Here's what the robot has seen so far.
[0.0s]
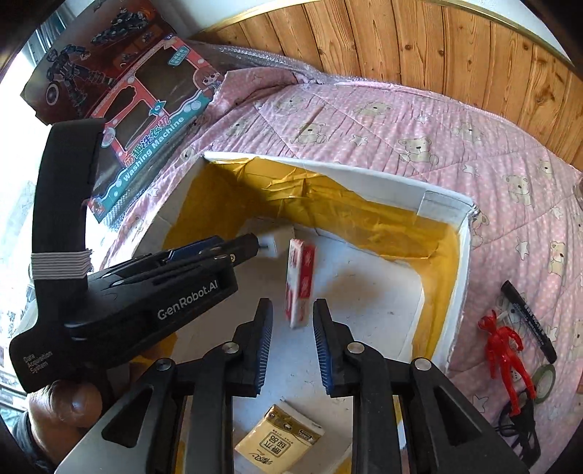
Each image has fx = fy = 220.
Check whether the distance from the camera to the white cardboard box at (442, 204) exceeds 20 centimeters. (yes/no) No
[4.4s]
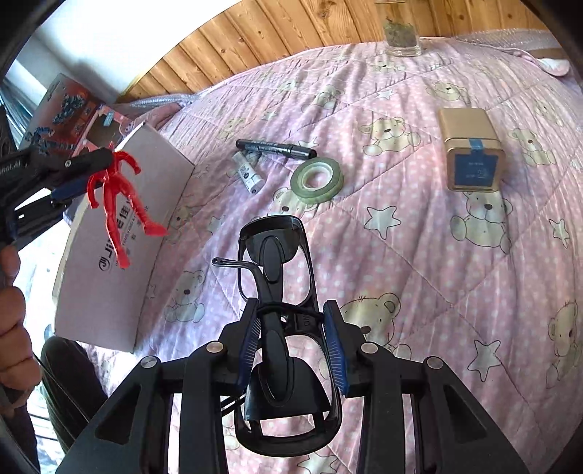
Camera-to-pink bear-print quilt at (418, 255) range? Roughly 13.6 centimeters
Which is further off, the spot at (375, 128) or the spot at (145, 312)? The spot at (145, 312)
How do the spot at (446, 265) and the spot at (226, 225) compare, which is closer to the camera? The spot at (446, 265)
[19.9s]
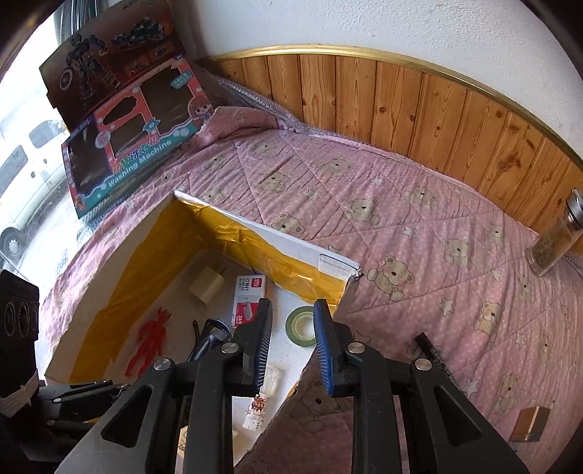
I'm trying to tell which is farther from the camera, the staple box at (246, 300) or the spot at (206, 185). The spot at (206, 185)
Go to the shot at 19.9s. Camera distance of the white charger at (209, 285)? Roughly 27.1 centimeters
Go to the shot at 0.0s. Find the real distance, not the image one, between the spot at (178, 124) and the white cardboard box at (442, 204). Roughly 52.7 centimeters
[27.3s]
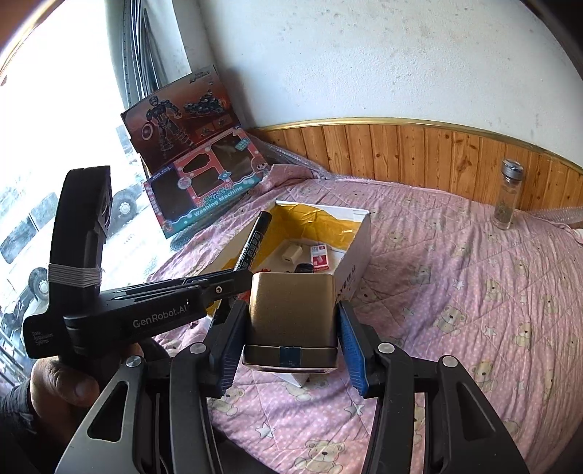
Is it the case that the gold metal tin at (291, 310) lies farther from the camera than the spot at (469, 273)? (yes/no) No
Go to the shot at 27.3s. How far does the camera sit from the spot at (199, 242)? Roughly 68.3 centimeters
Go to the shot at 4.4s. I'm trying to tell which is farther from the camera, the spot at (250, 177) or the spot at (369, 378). The spot at (250, 177)
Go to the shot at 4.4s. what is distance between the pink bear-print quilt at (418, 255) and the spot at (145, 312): Roughly 31.1 centimeters
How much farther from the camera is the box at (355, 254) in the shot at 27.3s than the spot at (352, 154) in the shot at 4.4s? 16.1 centimeters
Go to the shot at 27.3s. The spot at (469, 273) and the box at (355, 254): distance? Roughly 27.0 centimeters
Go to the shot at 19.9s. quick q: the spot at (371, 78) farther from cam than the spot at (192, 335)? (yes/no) Yes
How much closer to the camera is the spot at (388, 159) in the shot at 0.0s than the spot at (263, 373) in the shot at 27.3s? 5.3 centimeters
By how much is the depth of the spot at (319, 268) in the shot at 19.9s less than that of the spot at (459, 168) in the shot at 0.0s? 4.5 centimeters
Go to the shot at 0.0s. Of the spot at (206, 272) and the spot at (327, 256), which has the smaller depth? The spot at (206, 272)
